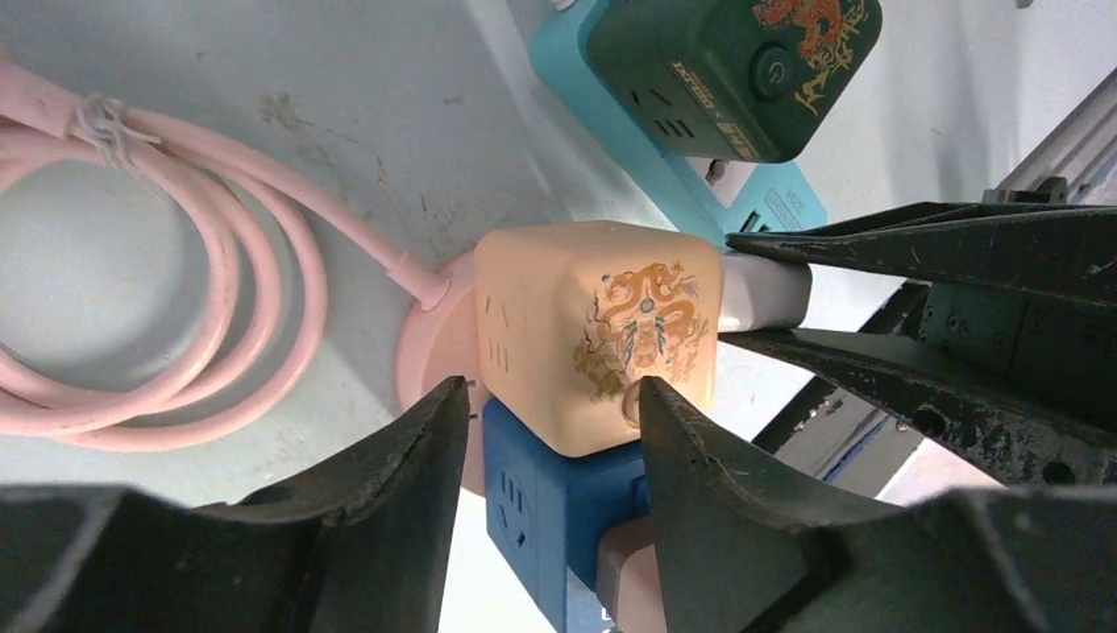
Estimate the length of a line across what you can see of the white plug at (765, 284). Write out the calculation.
Actual size ≈ 2.3 cm
Opposite edges: (763, 327), (767, 259)
Size in pixels = √((767 − 763)² + (327 − 259)²) = 68 px
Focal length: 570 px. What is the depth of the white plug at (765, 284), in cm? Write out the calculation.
Distance from the camera = focal length × actual size / size in pixels = 570 × 2.3 / 68 = 19.3 cm
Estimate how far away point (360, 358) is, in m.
0.20
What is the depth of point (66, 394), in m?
0.16
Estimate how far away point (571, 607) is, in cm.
16.3
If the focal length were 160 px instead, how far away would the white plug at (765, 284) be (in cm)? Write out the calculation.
Distance from the camera = focal length × actual size / size in pixels = 160 × 2.3 / 68 = 5.4 cm
